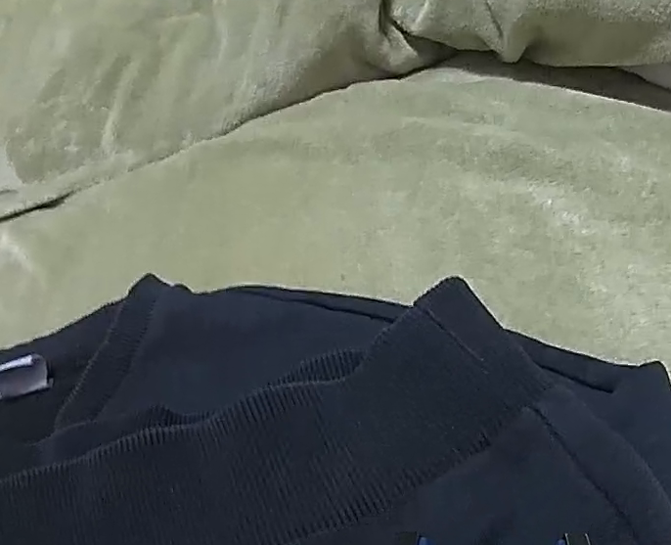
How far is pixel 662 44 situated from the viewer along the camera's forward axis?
10.19 inches

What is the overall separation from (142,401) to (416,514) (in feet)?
0.40

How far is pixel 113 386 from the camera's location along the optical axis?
22.9 centimetres

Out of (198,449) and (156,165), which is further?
(156,165)

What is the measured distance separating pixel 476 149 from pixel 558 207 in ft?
0.21

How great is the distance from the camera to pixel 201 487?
0.569ft

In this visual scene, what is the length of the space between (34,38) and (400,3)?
304 mm

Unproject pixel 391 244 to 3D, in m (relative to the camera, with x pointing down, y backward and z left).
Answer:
(-0.012, -0.255, -0.023)

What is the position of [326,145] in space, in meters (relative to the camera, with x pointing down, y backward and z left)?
(-0.070, -0.331, 0.007)

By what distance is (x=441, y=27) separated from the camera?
0.35 m

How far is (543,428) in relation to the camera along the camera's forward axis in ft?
0.50

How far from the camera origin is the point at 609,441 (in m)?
0.14

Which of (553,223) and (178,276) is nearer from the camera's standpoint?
(553,223)

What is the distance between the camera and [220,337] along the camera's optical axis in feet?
0.75

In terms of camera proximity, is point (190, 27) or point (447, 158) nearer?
point (447, 158)

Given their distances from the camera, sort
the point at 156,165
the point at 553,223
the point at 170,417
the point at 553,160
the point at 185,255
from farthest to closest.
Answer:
the point at 156,165
the point at 185,255
the point at 553,160
the point at 553,223
the point at 170,417

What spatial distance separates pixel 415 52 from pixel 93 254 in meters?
0.23

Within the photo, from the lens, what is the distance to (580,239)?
8.77 inches

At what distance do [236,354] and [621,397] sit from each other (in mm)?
136

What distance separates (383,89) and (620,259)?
20.2cm

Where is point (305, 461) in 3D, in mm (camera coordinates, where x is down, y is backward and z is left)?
(53, -168, 10)

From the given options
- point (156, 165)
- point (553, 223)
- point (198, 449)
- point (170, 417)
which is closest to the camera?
point (198, 449)

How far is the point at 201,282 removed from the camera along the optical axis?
0.909 feet
